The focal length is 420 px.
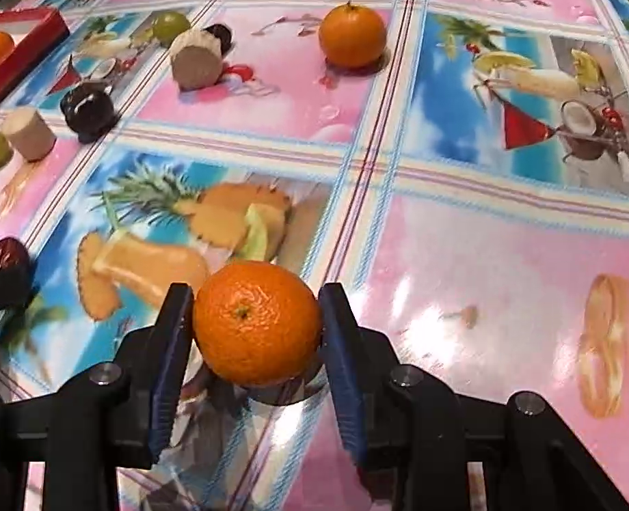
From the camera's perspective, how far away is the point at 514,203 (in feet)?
0.514

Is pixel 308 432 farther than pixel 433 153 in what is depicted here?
No

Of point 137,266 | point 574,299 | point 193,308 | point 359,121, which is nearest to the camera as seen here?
point 193,308

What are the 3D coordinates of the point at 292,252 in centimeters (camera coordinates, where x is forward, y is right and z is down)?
(16.0, -0.8, -0.1)

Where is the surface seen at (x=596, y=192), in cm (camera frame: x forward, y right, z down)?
(15.2, 12.4, -2.1)

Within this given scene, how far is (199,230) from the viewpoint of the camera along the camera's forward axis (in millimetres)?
170

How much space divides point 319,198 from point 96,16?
30.7 cm

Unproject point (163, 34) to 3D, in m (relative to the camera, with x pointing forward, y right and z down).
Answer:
(0.233, -0.097, -0.143)

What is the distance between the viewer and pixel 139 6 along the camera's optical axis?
0.293 meters

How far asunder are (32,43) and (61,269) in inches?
9.04

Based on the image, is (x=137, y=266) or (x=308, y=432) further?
(x=137, y=266)

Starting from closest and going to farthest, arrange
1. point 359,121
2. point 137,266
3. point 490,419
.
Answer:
point 490,419 < point 137,266 < point 359,121

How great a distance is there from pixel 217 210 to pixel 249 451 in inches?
3.90

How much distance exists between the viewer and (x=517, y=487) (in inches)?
2.28

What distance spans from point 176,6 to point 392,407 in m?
0.324

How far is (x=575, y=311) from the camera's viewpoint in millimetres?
132

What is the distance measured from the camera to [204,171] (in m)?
0.186

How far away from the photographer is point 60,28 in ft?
0.904

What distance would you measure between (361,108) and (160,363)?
0.154 meters

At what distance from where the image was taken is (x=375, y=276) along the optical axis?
0.151 metres

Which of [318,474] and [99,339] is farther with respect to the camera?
[99,339]

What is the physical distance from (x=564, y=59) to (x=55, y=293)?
29.5cm

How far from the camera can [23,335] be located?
0.502ft
